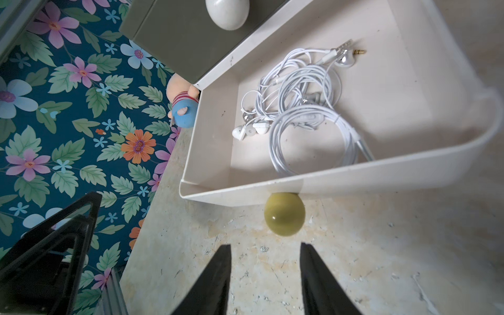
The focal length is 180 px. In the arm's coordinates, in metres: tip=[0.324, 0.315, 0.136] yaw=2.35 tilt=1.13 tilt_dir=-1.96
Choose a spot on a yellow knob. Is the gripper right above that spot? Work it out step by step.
Yellow knob: pixel (284, 214)
Spot straight below the gripper: (339, 258)
Error right in the picture ~ 0.007 m, ignoring height (the point only appears left of the landing spot because of the viewpoint)
Error up in the picture ~ 0.021 m
Picture right, in the arm's axes = (cos(yaw), sin(yaw)) = (cos(2.35), sin(2.35)) = (-0.703, 0.711)
Picture up, in the arm's axes = (-sin(yaw), cos(yaw)) = (-0.711, -0.703)
Move = error right * picture right + error up * picture up = 0.007 * (-0.703, 0.711) + 0.021 * (-0.711, -0.703) = (-0.020, -0.010) m
Goal = tip + move = (0.324, 0.315) + (-0.020, -0.010) = (0.304, 0.305) m
Length of the move = sqrt((-0.020)**2 + (-0.010)**2) = 0.022 m
Lined up (within 0.02 m)? 0.022 >= 0.02, so no
